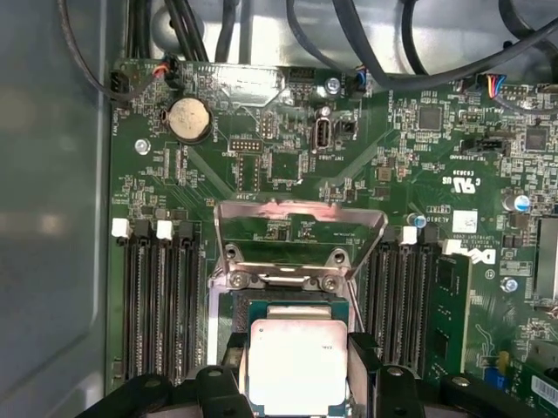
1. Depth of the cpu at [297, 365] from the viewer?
6.0 inches.
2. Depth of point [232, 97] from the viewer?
7.0 inches.
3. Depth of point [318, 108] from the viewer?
7.0 inches.
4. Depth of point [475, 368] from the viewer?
7.4 inches.
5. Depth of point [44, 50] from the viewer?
4.9 inches.
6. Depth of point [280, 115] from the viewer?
7.0 inches.
